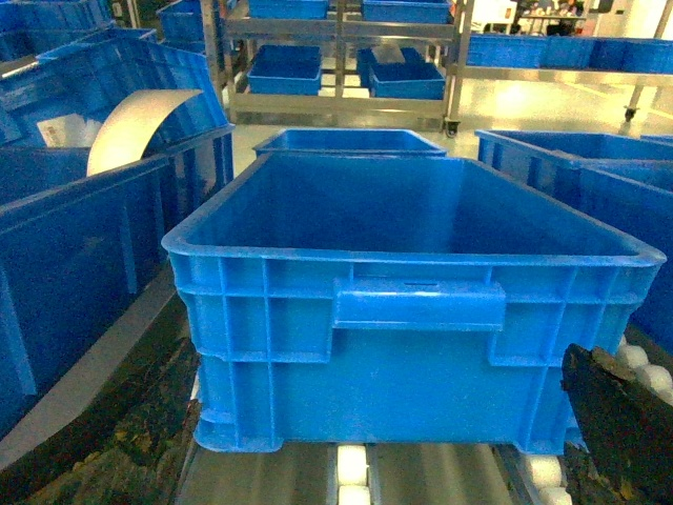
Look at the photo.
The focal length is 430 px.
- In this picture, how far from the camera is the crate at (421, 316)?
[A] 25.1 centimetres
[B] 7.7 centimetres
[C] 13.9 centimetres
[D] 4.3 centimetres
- A
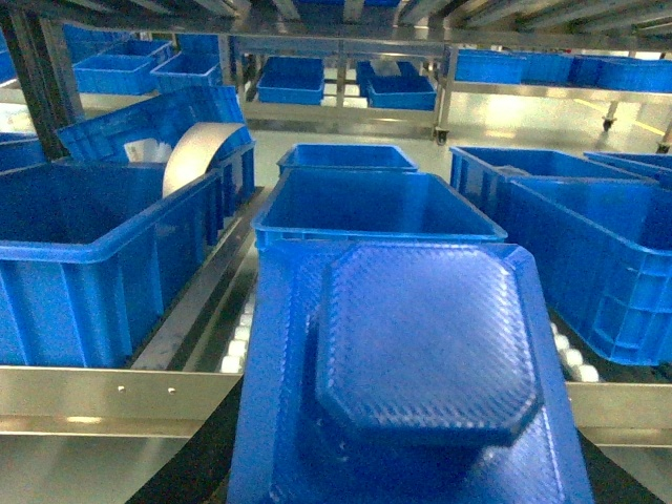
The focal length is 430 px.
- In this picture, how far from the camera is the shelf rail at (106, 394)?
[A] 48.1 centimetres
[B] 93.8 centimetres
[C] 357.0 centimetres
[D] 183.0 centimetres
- A
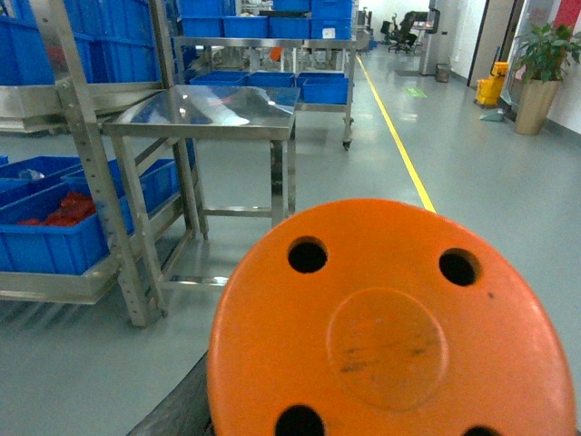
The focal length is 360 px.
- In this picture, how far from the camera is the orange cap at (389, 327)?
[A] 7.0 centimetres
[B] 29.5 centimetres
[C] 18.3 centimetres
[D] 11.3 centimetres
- A
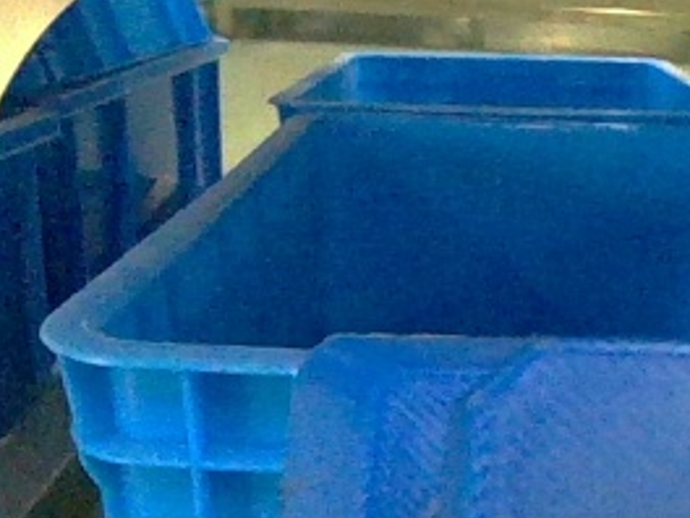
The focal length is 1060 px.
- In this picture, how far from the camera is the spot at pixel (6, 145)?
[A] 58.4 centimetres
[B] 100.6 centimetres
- A
